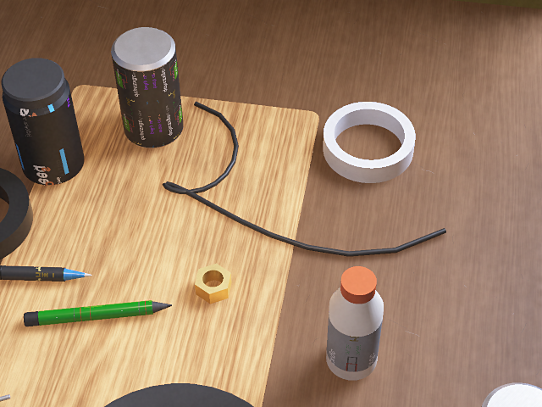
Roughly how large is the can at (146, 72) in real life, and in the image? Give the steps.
True size: about 13.2 cm
Edge pixels: (139, 27), (159, 147)
Apparent size = sqrt((159 - 139)^2 + (147 - 27)^2) = 122 px
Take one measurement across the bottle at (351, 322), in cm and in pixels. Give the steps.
True size: about 4.6 cm
Edge pixels: (328, 320), (381, 326)
Apparent size = sqrt((381 - 328)^2 + (326 - 320)^2) = 53 px
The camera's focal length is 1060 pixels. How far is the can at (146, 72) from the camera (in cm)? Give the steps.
Distance = focal length * true size / apparent size = 1060 * 13.2 / 122 = 114.7 cm
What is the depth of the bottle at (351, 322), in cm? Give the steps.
Distance = focal length * true size / apparent size = 1060 * 4.6 / 53 = 92.0 cm
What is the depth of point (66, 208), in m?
1.108
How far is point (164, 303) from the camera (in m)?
1.018
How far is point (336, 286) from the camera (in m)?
1.044
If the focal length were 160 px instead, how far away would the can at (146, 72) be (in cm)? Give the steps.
Distance = focal length * true size / apparent size = 160 * 13.2 / 122 = 17.3 cm
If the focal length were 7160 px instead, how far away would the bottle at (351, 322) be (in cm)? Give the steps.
Distance = focal length * true size / apparent size = 7160 * 4.6 / 53 = 621.4 cm
